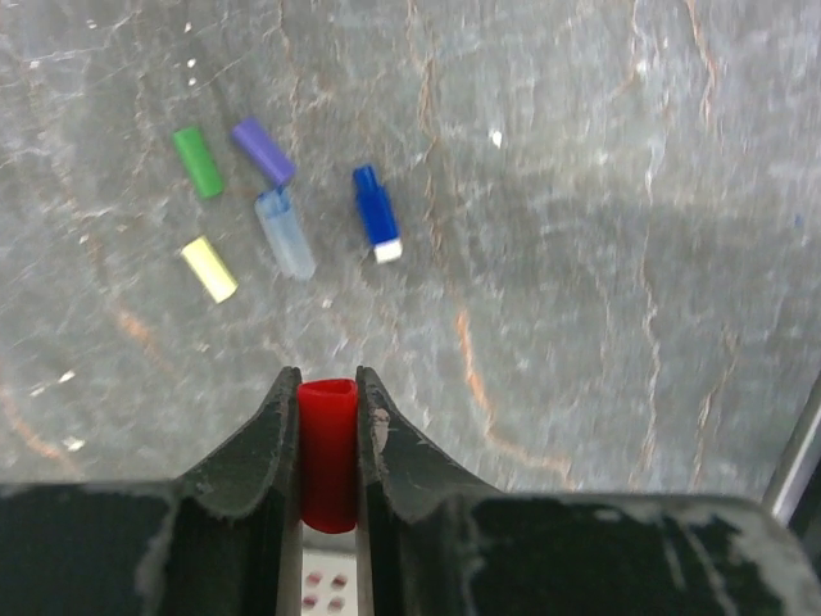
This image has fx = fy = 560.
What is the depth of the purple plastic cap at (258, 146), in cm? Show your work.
Actual span ≈ 3.1 cm
Edge pixels: (239, 122), (286, 180)
Span in pixels = √((286 - 239)² + (180 - 122)²) = 75 px
Depth = focal length × actual span / span in pixels = 560 × 3.1 / 75 = 23.1 cm
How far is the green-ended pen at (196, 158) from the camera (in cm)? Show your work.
Actual span ≈ 3.0 cm
Edge pixels: (183, 128), (213, 195)
Span in pixels = √((213 - 183)² + (195 - 128)²) = 73 px
Depth = focal length × actual span / span in pixels = 560 × 3.0 / 73 = 23.0 cm
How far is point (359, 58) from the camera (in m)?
0.22
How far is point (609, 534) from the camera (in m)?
0.03
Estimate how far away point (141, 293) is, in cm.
28.2
